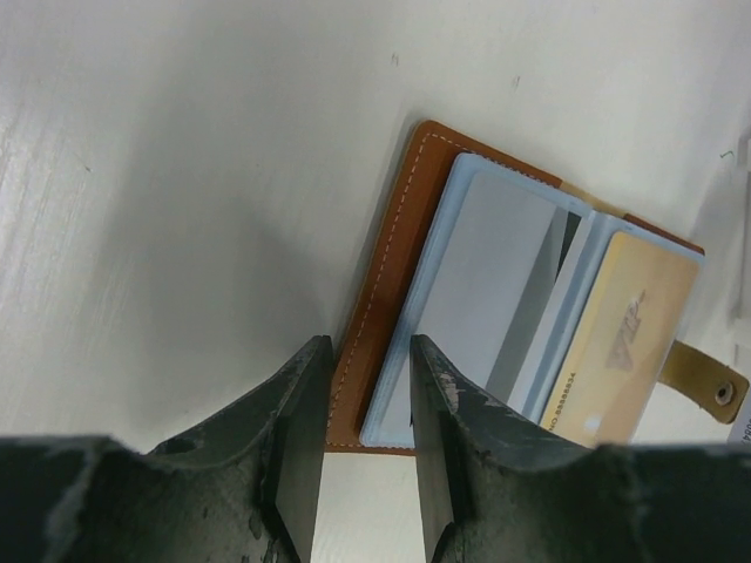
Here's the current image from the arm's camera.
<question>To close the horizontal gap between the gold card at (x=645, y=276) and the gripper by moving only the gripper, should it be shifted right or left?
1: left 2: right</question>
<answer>2</answer>
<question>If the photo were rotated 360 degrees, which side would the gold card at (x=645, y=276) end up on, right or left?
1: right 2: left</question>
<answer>1</answer>
